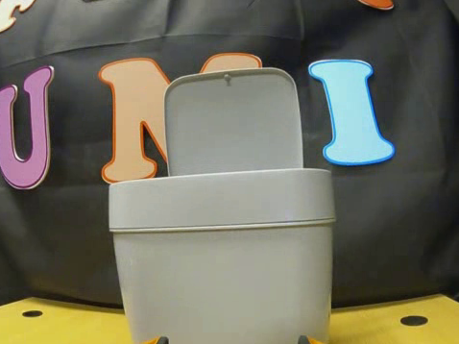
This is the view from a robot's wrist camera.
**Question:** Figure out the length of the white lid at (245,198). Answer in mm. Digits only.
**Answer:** 183

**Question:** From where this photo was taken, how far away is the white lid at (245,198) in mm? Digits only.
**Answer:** 227

